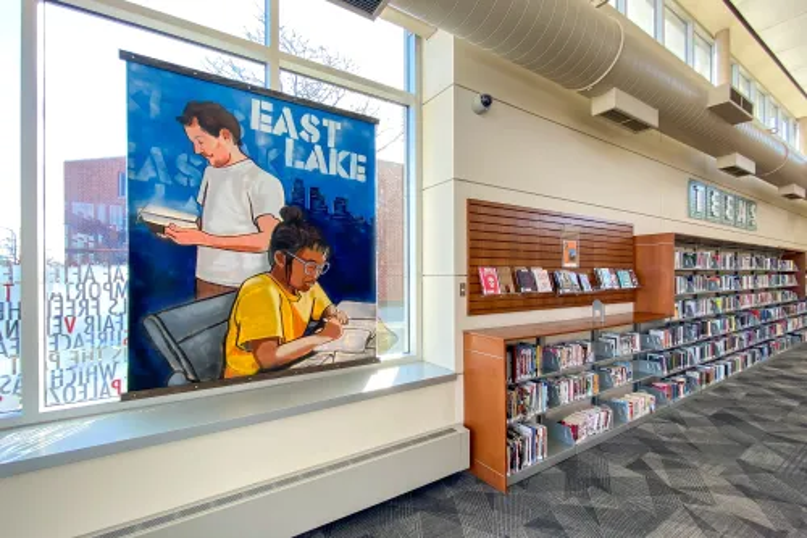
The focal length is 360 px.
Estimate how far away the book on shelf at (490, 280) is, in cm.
301.0
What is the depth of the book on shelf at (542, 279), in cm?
336.3
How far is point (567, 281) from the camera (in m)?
3.547
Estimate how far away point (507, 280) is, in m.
3.158
